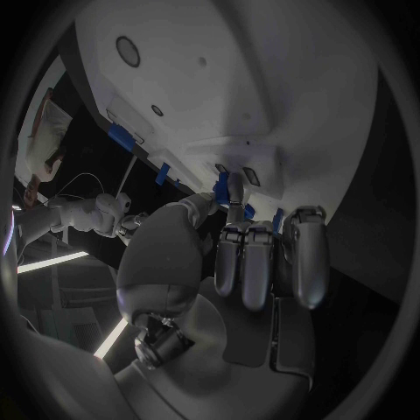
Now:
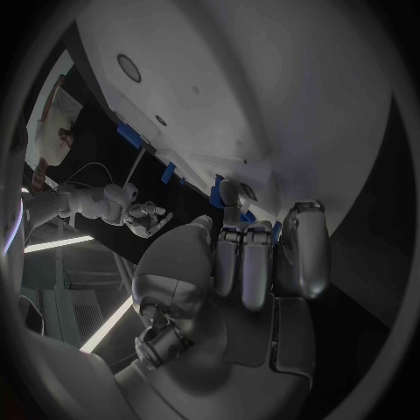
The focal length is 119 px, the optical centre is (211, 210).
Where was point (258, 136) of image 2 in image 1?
[265, 105]
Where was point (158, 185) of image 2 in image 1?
[151, 193]
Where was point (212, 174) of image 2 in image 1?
[210, 166]
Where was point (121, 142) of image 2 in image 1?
[111, 152]
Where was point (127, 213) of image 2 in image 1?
[119, 225]
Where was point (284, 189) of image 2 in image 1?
[289, 167]
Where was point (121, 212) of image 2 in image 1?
[113, 223]
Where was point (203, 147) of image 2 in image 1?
[203, 132]
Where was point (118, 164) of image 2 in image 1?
[109, 174]
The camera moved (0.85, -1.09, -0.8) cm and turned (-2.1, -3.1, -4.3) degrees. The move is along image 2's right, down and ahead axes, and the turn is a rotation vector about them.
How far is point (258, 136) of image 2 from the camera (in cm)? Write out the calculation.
In image 1: (265, 105)
Lens distortion: too large to triangulate
Estimated depth ≈ 5.0 cm
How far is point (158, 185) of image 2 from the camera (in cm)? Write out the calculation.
In image 1: (151, 193)
Lens distortion: too large to triangulate
Estimated depth ≈ 110.5 cm
